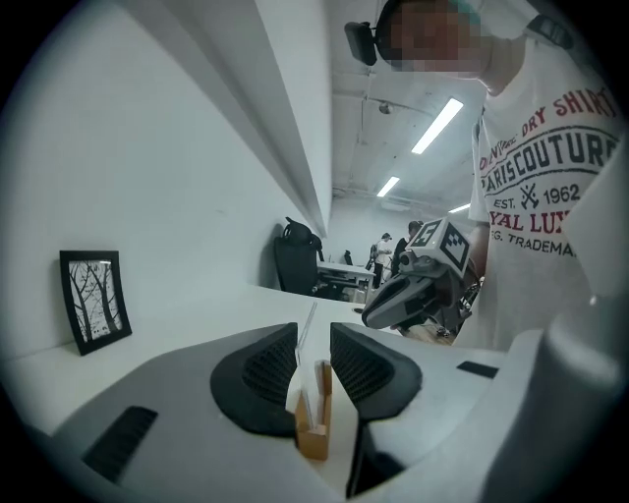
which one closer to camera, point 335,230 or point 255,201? I'd say point 255,201.
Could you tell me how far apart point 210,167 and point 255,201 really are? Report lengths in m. I'd say 0.29 metres.
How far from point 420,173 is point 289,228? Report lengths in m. Around 3.98 metres, point to point.
